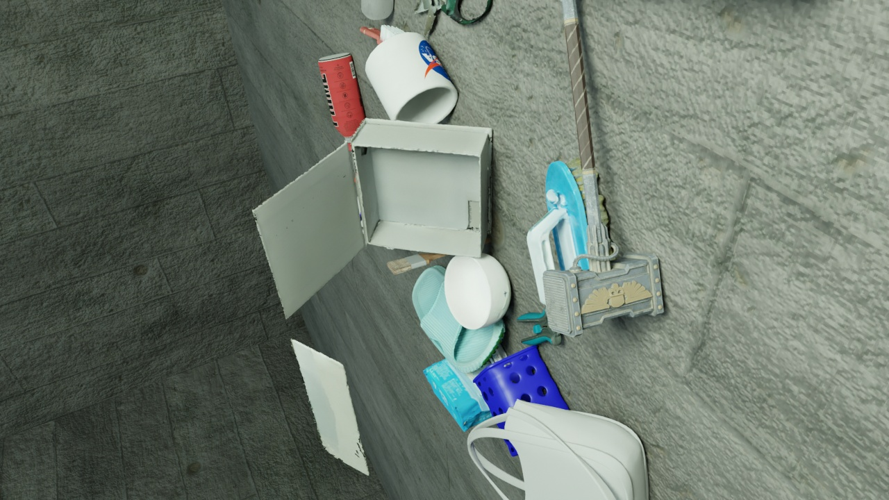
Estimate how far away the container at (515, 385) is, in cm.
84.0
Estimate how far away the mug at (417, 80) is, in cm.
83.9
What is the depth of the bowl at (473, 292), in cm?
87.0
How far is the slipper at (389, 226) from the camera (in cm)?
118.8
